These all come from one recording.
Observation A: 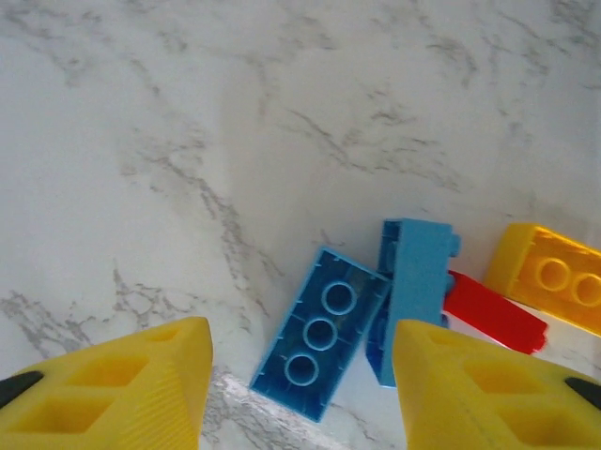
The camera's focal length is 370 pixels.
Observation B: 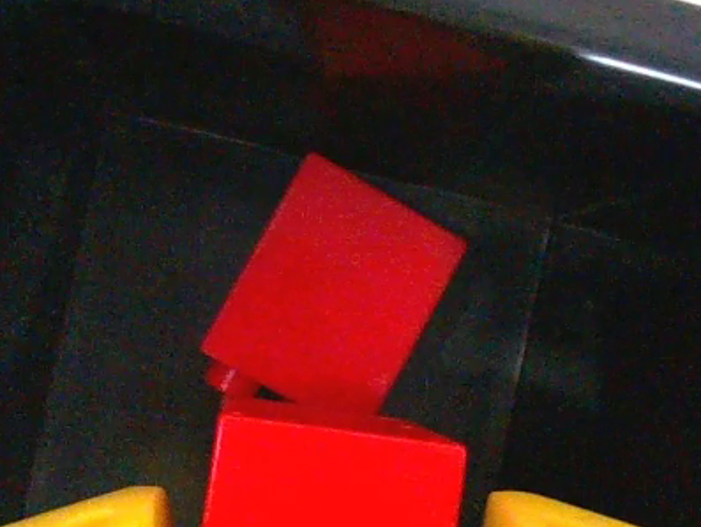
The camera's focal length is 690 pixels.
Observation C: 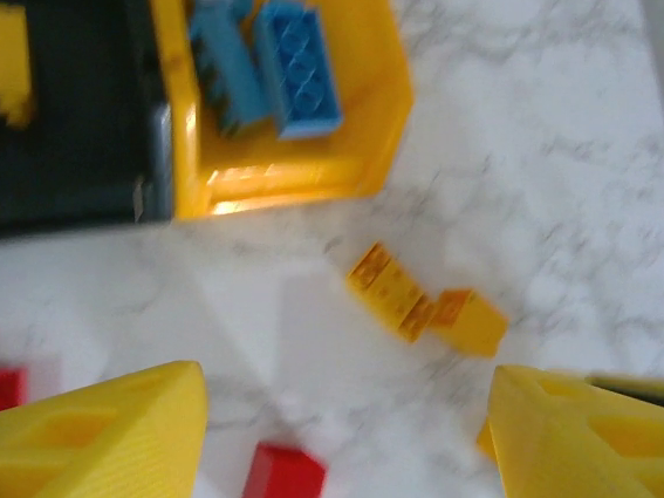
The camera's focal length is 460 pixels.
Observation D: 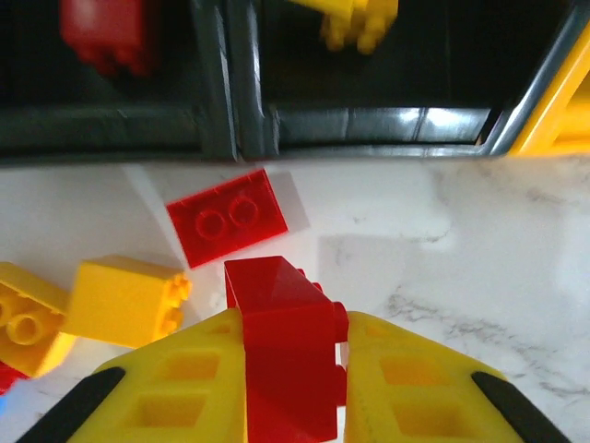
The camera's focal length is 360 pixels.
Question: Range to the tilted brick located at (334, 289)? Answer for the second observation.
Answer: About 11.6 cm

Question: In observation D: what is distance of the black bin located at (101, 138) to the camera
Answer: About 15.2 cm

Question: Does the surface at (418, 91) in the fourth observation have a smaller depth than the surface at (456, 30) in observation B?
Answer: No

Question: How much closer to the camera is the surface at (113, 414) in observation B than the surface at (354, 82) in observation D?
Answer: 4.6 cm

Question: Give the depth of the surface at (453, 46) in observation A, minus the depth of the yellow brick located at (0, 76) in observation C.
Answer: -3.1 cm

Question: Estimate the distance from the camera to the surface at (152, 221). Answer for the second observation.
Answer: About 14.4 cm

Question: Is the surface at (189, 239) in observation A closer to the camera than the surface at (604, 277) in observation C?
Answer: Yes

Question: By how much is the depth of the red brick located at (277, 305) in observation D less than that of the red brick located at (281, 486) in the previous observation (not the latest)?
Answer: 15.1 cm

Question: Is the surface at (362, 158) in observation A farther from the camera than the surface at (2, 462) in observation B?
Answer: Yes

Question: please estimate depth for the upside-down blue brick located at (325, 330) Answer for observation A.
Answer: About 14.9 cm

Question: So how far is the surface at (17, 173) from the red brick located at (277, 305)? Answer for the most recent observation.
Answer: About 17.4 cm

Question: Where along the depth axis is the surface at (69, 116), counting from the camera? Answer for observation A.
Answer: About 16.7 cm

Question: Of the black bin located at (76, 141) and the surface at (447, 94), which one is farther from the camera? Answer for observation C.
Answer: The surface at (447, 94)

